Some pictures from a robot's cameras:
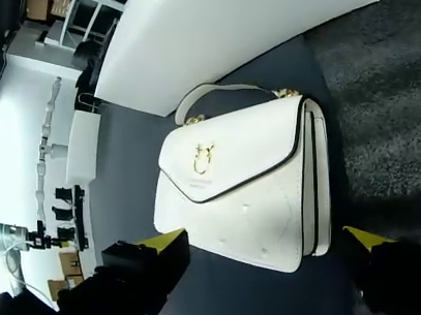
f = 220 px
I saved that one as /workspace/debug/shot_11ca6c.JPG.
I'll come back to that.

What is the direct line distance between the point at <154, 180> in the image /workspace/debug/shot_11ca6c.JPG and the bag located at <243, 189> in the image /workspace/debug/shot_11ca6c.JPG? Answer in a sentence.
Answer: The bag located at <243, 189> in the image /workspace/debug/shot_11ca6c.JPG lies at a distance from the point at <154, 180> in the image /workspace/debug/shot_11ca6c.JPG of about 28.8 cm.
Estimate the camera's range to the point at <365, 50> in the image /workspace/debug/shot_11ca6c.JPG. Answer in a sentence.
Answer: The point at <365, 50> in the image /workspace/debug/shot_11ca6c.JPG is at a depth of 14.6 cm.
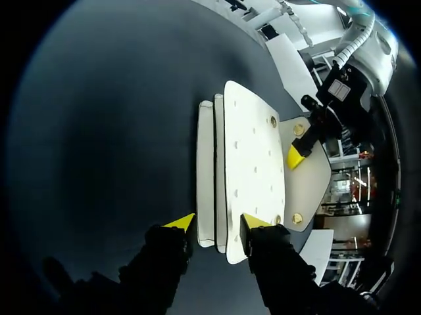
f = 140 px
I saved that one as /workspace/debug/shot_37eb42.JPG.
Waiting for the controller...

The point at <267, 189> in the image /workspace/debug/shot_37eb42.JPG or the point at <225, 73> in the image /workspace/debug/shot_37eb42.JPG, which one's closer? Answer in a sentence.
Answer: Between the point at <225, 73> in the image /workspace/debug/shot_37eb42.JPG and the point at <267, 189> in the image /workspace/debug/shot_37eb42.JPG, the one that comes first in depth is the point at <267, 189> in the image /workspace/debug/shot_37eb42.JPG.
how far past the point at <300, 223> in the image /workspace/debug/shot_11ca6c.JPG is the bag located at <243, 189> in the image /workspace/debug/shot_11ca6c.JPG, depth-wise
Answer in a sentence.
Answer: The difference in camera distance, the bag located at <243, 189> in the image /workspace/debug/shot_11ca6c.JPG minus the point at <300, 223> in the image /workspace/debug/shot_11ca6c.JPG, is 3.8 cm.
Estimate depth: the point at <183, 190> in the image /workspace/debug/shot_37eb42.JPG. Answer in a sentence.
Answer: The distance between the camera and the point at <183, 190> in the image /workspace/debug/shot_37eb42.JPG comes out to 15.0 cm.
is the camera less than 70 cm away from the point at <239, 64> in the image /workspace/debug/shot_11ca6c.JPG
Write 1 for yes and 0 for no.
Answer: 1
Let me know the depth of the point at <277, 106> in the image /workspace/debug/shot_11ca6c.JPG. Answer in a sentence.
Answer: The point at <277, 106> in the image /workspace/debug/shot_11ca6c.JPG sits 14.9 cm from the camera.
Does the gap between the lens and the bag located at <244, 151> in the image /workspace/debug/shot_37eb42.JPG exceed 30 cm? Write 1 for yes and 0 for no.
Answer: 0
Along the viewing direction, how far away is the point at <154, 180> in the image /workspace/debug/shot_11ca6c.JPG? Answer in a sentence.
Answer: The point at <154, 180> in the image /workspace/debug/shot_11ca6c.JPG has a depth from the camera of 41.5 cm.
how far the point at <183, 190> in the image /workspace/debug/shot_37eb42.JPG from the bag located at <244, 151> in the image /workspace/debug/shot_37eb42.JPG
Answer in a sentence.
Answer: Between the point at <183, 190> in the image /workspace/debug/shot_37eb42.JPG and the bag located at <244, 151> in the image /workspace/debug/shot_37eb42.JPG, the distance is 7.8 cm.
